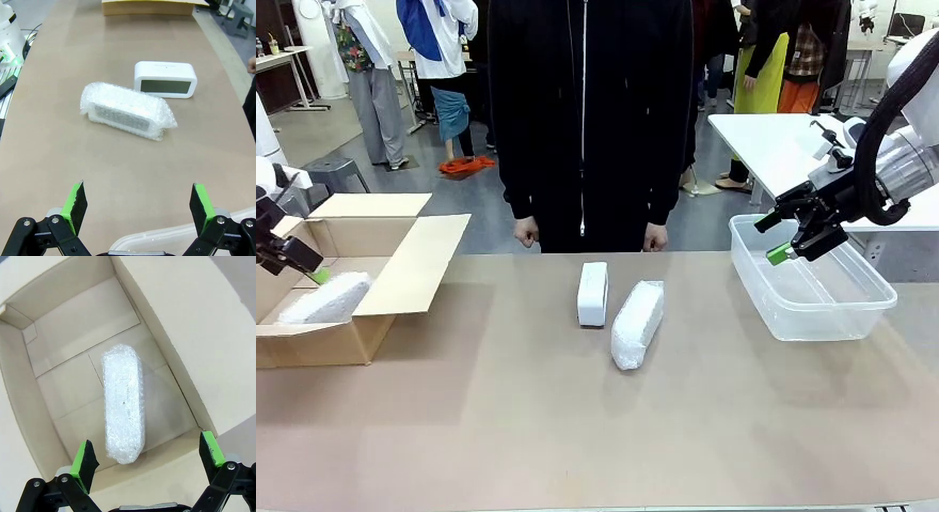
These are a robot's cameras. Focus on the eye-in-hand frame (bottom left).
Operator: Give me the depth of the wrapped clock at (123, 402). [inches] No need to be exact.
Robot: 10
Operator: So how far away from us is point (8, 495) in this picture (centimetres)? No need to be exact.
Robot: 24
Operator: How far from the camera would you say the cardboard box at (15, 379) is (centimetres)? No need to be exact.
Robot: 30
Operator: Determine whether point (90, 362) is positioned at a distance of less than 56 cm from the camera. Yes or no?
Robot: Yes
